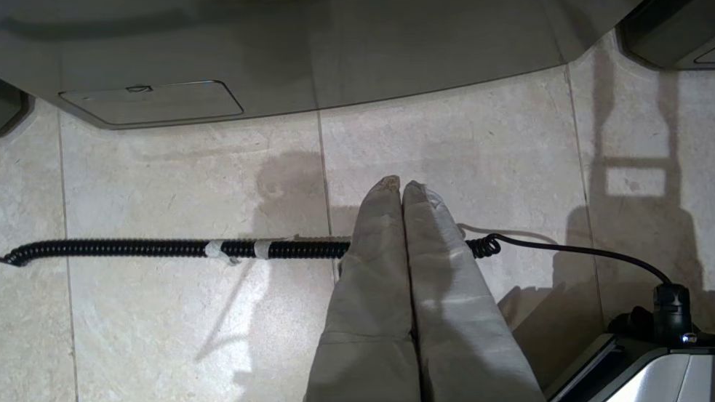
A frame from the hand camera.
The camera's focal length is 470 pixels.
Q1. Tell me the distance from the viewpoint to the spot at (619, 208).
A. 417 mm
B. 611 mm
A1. B

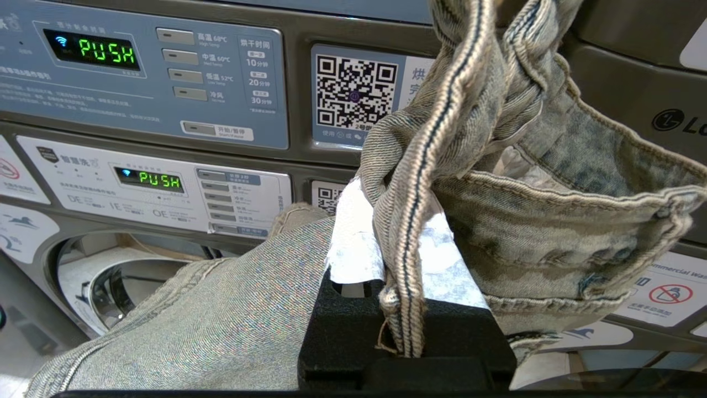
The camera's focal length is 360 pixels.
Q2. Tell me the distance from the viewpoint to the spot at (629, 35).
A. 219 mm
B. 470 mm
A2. A

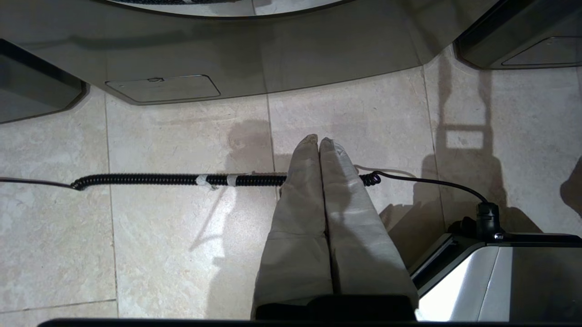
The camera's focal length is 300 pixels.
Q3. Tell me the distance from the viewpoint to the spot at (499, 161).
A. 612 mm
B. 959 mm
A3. A

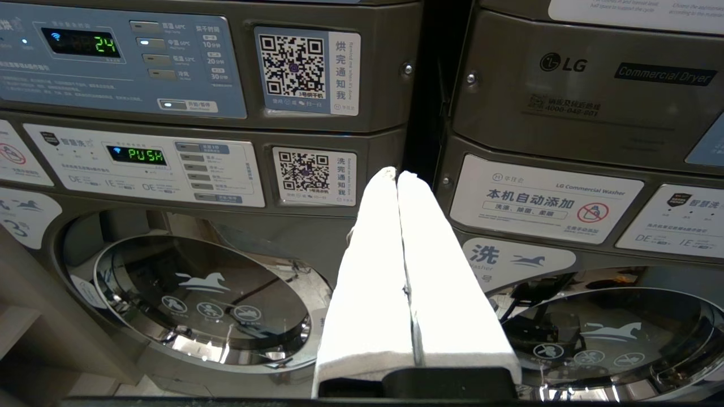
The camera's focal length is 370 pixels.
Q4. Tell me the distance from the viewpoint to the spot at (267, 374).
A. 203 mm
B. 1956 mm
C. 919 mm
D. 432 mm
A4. C

